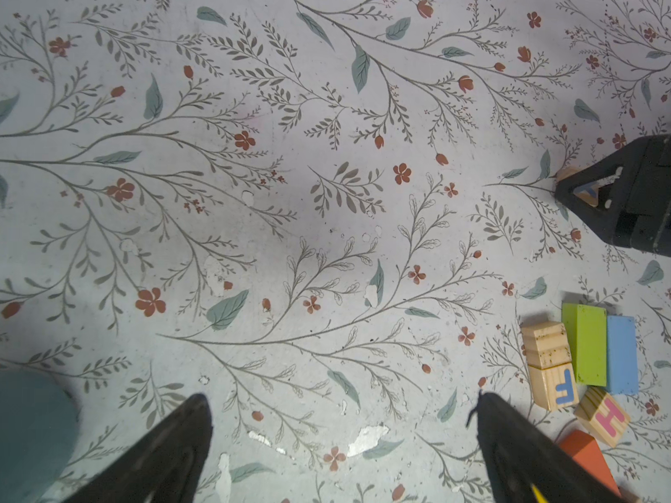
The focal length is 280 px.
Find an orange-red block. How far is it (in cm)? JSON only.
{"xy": [578, 444], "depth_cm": 23.0}
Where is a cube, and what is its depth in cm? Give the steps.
Pixel: (584, 318)
Edge pixels: (569, 344), (606, 344)
Apparent span = 606 − 569 = 37 px
Actual span ≈ 3.3 cm
Depth = focal length × actual span / apparent span = 280 × 3.3 / 37 = 25.0 cm
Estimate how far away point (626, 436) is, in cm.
25.1
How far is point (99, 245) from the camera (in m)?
0.193
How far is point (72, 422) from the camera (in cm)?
17.4
